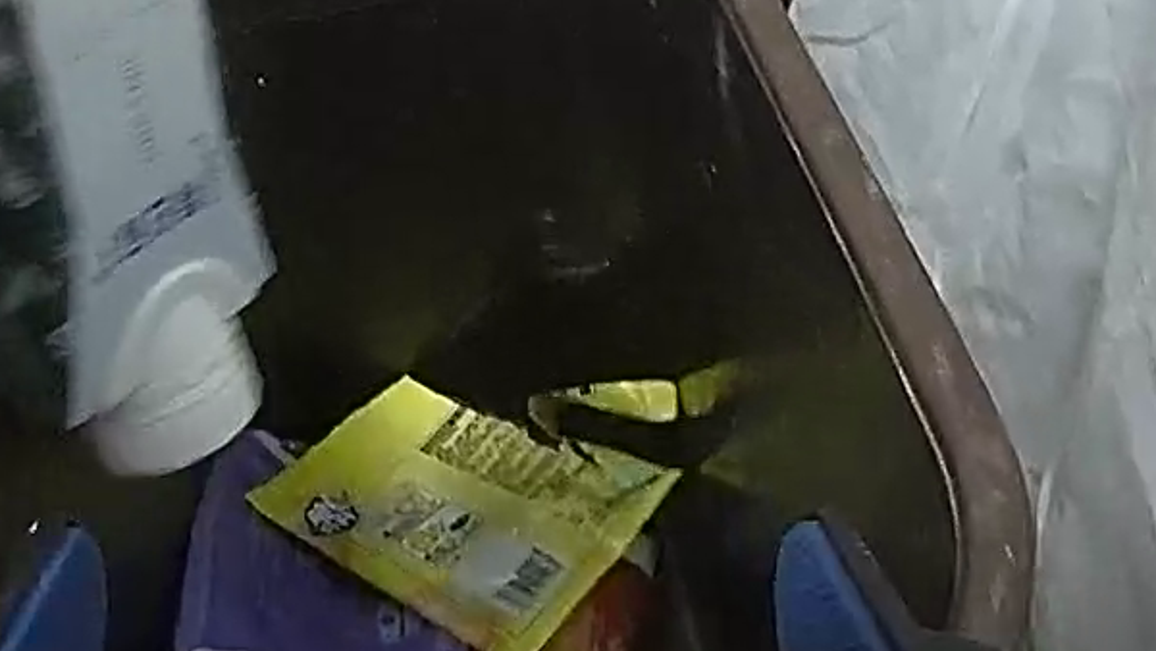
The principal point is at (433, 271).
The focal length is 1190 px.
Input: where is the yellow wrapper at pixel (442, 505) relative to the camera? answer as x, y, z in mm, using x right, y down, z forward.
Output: (0, 97, 400)
